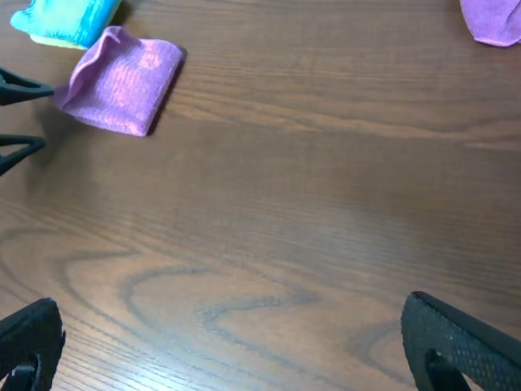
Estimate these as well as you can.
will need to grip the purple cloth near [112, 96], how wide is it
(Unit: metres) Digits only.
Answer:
0.116
